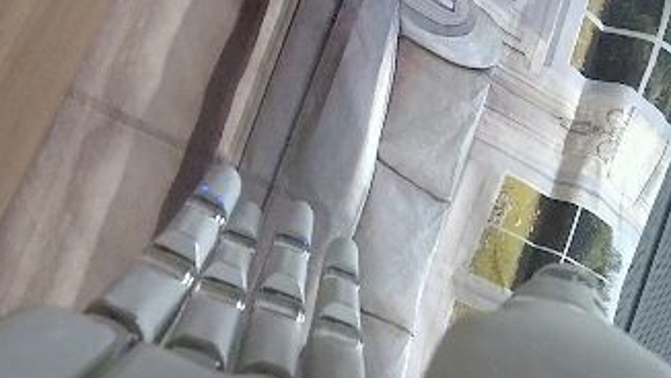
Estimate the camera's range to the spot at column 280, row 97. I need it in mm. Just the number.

605

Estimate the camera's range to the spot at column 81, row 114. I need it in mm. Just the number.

541

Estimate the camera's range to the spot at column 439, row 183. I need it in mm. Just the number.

694

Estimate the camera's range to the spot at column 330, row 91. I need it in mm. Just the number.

616

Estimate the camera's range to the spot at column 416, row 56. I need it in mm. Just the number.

685

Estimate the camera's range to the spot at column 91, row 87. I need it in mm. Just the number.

548

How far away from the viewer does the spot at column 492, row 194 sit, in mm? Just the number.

710

